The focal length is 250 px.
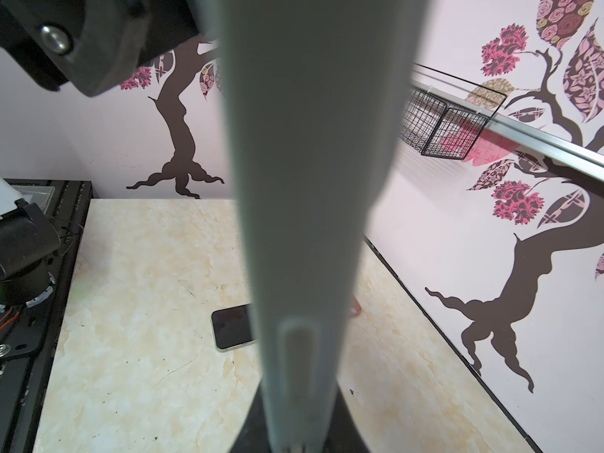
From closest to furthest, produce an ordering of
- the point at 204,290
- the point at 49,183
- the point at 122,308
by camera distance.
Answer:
1. the point at 122,308
2. the point at 204,290
3. the point at 49,183

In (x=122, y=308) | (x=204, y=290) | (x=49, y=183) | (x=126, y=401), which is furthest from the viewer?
(x=49, y=183)

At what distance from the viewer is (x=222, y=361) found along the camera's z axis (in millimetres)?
413

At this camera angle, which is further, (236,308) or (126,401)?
(236,308)

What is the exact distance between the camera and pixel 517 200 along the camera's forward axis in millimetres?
518

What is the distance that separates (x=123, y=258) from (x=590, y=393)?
0.864 meters

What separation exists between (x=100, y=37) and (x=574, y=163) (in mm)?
612

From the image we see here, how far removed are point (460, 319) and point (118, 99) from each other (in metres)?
0.918

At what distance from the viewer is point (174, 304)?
0.458 m

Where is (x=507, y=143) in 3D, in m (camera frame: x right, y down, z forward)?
(0.422, -0.161, 0.522)

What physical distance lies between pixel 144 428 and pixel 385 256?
66.8 cm

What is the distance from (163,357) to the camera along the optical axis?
1.279 feet

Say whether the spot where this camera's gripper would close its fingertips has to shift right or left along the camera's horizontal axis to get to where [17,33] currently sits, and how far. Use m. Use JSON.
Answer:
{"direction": "left", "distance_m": 0.098}

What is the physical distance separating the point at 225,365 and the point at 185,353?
65mm

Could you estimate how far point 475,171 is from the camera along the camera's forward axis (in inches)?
22.73

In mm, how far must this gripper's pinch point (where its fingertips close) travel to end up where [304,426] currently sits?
37

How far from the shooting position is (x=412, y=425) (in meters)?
0.438

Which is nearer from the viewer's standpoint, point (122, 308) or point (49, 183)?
point (122, 308)

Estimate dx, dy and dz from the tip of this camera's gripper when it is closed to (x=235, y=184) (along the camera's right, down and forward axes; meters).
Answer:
(-0.006, -0.052, -0.064)

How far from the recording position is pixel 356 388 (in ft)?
1.485

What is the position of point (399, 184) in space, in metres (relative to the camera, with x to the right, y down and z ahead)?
(0.283, -0.118, 0.744)

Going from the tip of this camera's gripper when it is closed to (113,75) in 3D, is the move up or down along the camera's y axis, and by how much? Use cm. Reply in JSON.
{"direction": "up", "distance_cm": 9.3}

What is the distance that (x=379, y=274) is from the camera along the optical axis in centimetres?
70.6

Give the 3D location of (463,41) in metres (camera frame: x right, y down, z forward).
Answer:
(0.370, -0.398, 0.571)

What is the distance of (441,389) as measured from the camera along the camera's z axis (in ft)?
1.661

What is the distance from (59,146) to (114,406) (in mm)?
539

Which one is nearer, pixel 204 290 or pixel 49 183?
pixel 204 290
